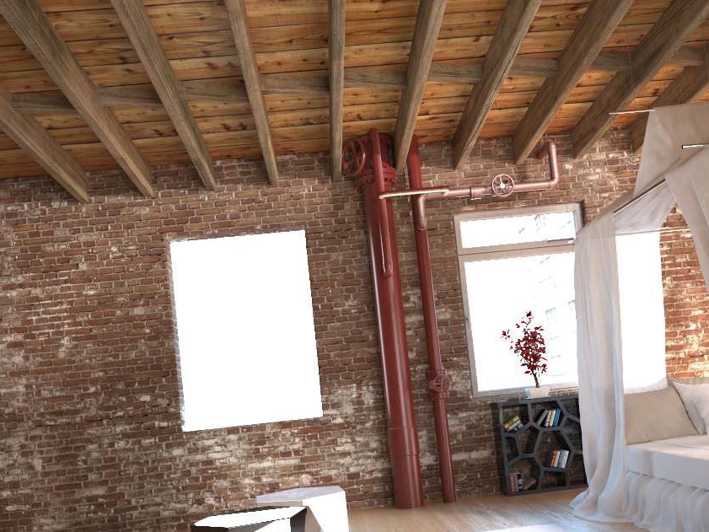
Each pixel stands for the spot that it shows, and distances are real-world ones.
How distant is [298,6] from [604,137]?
376 cm

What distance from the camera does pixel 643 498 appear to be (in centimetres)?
471

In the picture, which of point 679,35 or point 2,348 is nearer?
point 679,35

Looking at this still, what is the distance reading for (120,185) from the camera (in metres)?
7.11

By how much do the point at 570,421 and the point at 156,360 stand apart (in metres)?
3.90

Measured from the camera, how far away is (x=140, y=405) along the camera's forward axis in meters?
6.76

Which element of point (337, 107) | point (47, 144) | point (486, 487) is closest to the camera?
point (337, 107)

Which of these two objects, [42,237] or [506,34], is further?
[42,237]

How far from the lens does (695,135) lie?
4.47 metres

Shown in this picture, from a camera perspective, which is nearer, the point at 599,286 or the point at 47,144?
the point at 599,286

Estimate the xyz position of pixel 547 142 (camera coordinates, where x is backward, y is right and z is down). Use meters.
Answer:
(-6.95, 1.77, -1.12)

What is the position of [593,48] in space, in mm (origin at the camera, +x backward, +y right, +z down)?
(-5181, 1607, -1459)

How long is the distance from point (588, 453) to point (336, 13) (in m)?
3.61

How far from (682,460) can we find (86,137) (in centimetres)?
519

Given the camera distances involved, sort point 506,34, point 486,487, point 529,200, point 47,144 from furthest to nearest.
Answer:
point 529,200
point 486,487
point 47,144
point 506,34

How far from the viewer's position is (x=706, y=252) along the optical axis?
3959mm

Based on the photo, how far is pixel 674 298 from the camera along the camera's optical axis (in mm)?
7104

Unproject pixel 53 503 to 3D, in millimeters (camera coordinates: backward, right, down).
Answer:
(-6585, -2707, 2138)

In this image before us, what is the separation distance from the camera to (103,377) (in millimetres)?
6798

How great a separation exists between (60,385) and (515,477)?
4.21 metres

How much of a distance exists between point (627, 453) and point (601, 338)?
841mm

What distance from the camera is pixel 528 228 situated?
7.27 metres

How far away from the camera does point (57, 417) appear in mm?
6726
